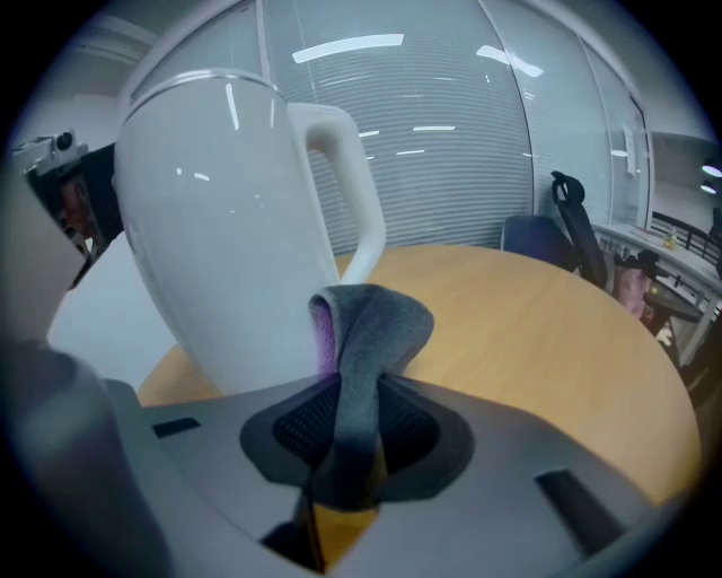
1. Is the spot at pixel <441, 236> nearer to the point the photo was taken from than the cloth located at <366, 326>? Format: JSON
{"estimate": false}
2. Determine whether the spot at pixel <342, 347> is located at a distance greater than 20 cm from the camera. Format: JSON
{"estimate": false}
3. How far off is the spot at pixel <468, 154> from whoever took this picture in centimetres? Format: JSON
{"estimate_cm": 51.0}
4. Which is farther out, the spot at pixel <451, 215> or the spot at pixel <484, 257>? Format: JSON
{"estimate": "spot at pixel <451, 215>"}
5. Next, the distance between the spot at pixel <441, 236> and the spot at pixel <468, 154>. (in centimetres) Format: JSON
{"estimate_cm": 36.6}
